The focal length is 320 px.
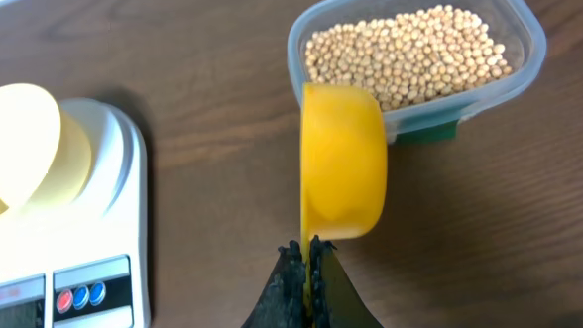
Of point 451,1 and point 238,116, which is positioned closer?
point 451,1

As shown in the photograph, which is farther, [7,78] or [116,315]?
[7,78]

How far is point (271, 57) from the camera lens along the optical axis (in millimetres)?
329

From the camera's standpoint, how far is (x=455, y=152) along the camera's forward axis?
251 mm

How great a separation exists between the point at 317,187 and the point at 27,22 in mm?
545

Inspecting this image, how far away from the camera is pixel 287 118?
11.63 inches

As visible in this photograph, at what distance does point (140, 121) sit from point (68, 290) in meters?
0.16

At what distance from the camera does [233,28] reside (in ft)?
1.17

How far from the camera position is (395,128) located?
0.20m

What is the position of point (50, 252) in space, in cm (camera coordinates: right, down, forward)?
(-19.7, 7.2, 26.5)

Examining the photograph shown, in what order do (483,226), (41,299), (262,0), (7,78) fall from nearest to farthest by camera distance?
1. (483,226)
2. (41,299)
3. (262,0)
4. (7,78)

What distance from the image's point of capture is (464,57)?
22.6cm

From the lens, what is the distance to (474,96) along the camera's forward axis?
18.7 cm

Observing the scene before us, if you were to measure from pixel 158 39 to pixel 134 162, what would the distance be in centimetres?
17.4

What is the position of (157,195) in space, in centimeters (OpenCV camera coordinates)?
(-12.1, 2.8, 29.2)

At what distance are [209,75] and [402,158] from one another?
8.29 inches

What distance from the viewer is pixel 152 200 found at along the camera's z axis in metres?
0.29

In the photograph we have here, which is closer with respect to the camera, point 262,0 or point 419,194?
point 419,194

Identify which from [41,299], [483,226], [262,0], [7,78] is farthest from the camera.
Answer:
[7,78]

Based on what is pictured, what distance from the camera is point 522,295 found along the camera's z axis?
0.20m

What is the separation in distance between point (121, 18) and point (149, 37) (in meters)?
0.06

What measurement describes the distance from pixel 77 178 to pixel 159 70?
0.509ft

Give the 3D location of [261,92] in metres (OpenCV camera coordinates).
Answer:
(-0.029, -0.070, 0.314)
